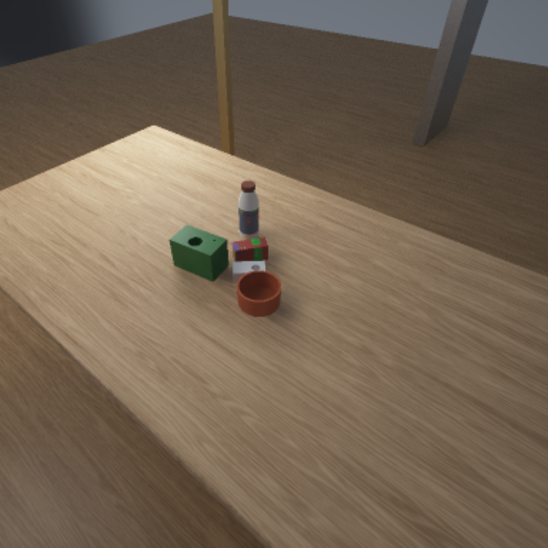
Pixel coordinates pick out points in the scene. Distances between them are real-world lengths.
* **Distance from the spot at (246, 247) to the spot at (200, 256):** 11 cm
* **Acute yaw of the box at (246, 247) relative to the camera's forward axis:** 74 degrees
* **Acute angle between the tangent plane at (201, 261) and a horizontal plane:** 89 degrees
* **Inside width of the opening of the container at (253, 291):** 8 cm
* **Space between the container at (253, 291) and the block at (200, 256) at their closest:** 7 cm
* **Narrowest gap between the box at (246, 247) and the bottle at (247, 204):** 5 cm
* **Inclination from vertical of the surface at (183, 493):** 90 degrees
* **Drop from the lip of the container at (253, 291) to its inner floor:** 4 cm
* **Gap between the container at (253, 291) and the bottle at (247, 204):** 15 cm
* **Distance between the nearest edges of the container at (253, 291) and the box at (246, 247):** 7 cm
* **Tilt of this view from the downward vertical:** 47 degrees
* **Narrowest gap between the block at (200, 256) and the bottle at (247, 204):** 9 cm
